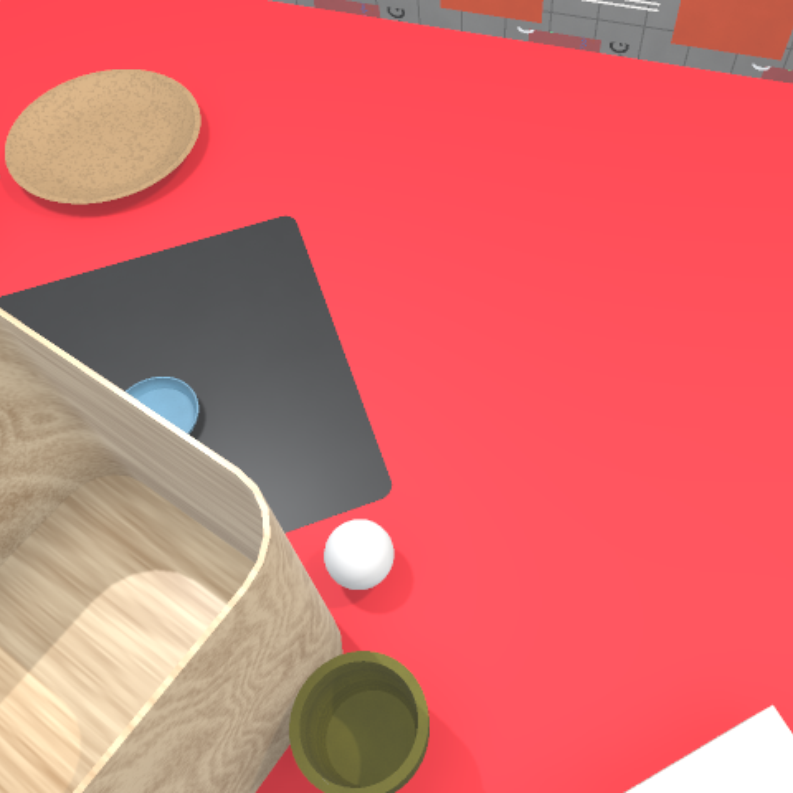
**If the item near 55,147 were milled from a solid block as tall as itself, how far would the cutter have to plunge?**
12 mm

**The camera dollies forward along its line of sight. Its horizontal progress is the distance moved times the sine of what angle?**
31 degrees

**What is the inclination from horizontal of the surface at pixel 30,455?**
90 degrees

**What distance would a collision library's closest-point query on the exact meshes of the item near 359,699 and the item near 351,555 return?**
44 mm

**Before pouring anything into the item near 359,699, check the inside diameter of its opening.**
57 mm

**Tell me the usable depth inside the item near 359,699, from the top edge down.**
51 mm

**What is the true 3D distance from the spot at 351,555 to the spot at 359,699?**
78 mm

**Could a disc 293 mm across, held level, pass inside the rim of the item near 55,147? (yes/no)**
no

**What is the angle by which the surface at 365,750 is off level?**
0 degrees

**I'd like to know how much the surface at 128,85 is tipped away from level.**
27 degrees

